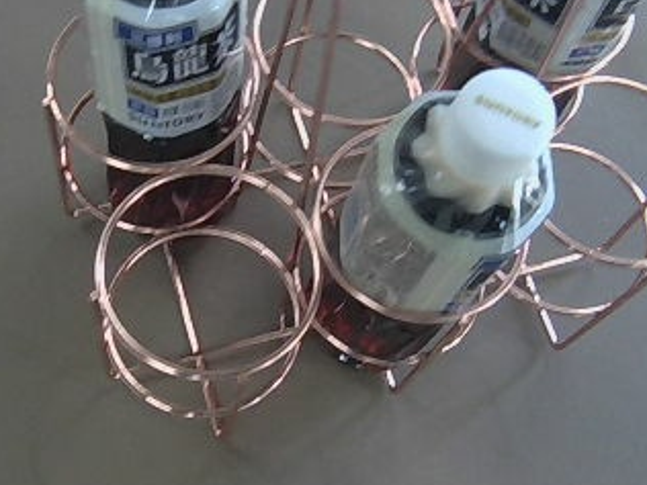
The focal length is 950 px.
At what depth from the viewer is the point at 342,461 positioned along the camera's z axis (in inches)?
17.78

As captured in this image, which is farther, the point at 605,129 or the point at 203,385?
the point at 605,129

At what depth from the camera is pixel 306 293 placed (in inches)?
18.61

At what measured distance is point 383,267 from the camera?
0.351 meters

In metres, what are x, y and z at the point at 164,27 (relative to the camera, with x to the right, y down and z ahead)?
(-0.054, -0.074, 0.327)

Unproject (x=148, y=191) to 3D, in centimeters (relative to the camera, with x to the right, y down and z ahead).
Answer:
(-7.9, -2.3, 42.5)

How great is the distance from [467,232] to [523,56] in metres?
0.150

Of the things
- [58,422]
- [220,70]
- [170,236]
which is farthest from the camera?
[170,236]

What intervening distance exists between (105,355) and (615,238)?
268mm

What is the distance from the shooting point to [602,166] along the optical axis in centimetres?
54.2

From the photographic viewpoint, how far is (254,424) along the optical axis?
45.2 centimetres

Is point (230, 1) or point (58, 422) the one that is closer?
point (230, 1)

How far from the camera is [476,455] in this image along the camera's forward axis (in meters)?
0.463

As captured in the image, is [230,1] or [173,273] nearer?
[230,1]

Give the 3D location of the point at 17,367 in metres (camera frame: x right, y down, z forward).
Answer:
(-0.147, 0.060, 0.445)

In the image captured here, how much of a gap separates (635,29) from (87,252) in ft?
1.133

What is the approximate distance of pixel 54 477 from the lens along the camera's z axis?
0.427 m

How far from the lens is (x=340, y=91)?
1.763 feet

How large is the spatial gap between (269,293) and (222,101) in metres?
0.128

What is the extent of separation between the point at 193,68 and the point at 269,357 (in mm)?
139

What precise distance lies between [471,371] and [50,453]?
0.210 metres

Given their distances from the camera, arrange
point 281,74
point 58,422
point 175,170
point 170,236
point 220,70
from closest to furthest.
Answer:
point 220,70 → point 175,170 → point 58,422 → point 170,236 → point 281,74

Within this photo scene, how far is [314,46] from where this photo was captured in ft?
1.796
